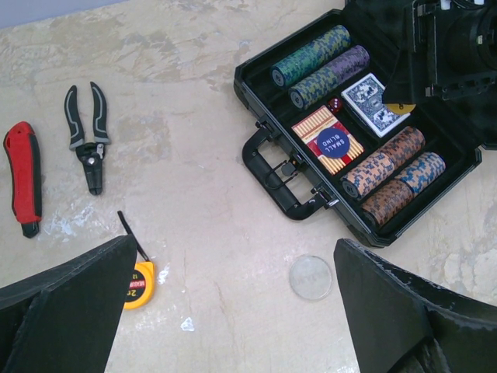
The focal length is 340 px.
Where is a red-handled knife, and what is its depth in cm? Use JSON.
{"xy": [21, 145], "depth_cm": 45.4}
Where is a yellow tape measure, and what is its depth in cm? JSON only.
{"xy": [143, 285], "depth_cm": 41.6}
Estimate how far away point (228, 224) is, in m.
0.47
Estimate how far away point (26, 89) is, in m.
0.50
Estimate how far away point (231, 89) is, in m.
0.53
